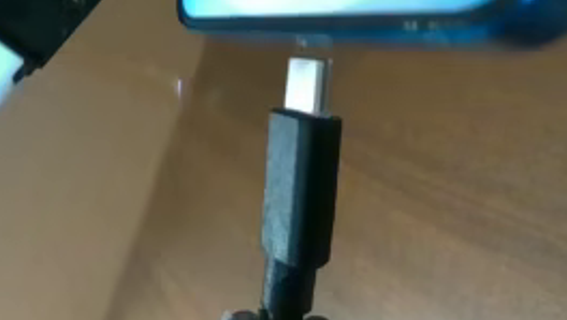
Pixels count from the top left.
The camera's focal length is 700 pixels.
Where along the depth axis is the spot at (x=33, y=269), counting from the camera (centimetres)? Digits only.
88.6
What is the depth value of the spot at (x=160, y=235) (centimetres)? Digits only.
87.1
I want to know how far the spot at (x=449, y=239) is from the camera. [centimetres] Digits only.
47.1
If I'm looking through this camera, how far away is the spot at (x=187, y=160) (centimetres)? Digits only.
85.4
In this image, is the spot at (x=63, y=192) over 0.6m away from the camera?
Yes
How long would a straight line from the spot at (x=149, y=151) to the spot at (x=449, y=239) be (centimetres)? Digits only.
52.4
